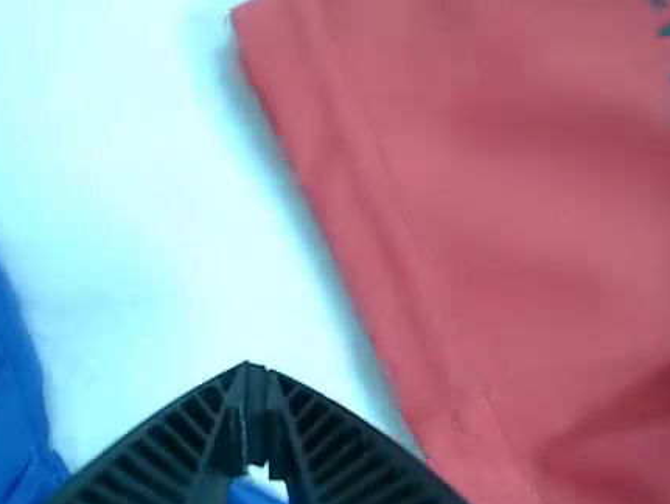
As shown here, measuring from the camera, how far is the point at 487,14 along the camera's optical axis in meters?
0.145

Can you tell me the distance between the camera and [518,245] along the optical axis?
0.155 meters

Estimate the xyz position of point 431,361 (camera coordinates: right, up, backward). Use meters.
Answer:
(0.022, -0.025, -0.160)

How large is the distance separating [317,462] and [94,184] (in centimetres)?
8.5

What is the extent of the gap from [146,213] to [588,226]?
9.6 cm

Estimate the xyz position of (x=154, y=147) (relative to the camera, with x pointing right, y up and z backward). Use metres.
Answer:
(-0.039, 0.023, -0.150)

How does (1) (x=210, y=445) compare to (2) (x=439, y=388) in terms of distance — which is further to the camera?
(2) (x=439, y=388)

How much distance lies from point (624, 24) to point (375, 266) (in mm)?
69

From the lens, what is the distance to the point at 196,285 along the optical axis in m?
0.158

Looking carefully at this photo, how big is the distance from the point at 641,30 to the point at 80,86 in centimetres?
11.5

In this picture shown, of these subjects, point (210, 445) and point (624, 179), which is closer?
point (210, 445)

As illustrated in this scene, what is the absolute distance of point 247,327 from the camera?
0.160m

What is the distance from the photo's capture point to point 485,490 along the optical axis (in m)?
0.167

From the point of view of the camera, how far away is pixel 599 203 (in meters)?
0.154

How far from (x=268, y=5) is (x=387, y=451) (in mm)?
91

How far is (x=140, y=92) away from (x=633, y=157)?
0.342 ft

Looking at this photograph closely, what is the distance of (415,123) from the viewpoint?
5.90 inches

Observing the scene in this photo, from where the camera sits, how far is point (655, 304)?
0.155 m

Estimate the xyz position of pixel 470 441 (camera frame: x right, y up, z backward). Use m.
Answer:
(0.031, -0.044, -0.164)

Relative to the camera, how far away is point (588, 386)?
6.27 inches

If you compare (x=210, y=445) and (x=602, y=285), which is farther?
(x=602, y=285)
